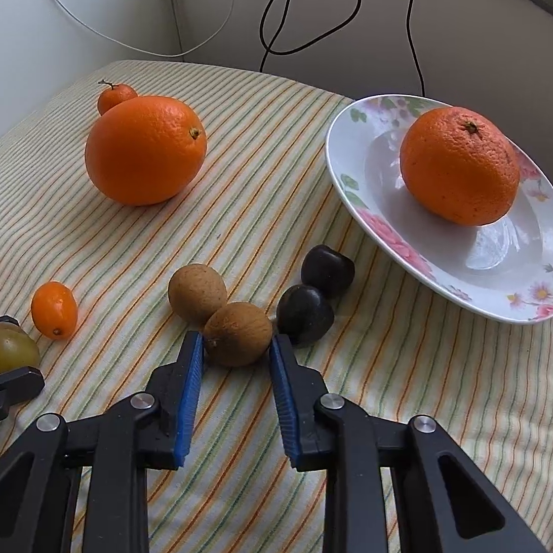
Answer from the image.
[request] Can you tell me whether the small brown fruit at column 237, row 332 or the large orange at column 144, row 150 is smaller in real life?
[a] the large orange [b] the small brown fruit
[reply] [b] the small brown fruit
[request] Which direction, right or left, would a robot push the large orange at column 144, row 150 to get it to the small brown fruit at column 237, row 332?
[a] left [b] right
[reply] [b] right
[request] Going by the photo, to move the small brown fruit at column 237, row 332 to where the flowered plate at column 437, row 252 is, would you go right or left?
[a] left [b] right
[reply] [b] right
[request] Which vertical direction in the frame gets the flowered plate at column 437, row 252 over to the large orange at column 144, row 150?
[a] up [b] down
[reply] [a] up
